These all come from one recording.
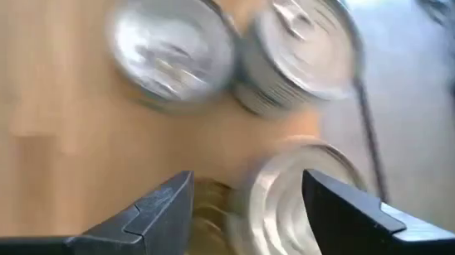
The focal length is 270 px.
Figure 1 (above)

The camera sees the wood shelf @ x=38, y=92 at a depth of 0.295 m.
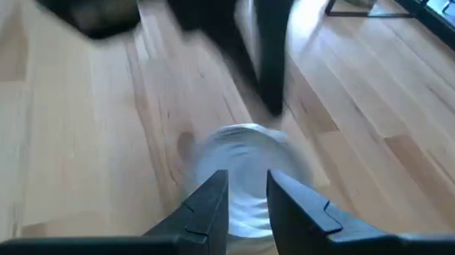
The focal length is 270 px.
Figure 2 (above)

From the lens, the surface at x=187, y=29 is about 0.140 m away.
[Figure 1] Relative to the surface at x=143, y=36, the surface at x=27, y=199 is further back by 0.071 m.
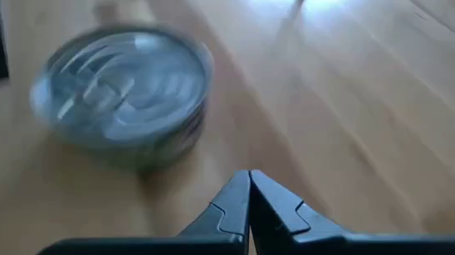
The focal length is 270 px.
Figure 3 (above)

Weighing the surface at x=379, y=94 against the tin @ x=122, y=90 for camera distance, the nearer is the tin @ x=122, y=90.
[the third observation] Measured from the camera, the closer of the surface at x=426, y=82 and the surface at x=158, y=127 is the surface at x=158, y=127.
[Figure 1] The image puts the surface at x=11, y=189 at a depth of 0.266 m.
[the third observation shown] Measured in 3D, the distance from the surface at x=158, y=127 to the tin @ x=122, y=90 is 0.031 m.
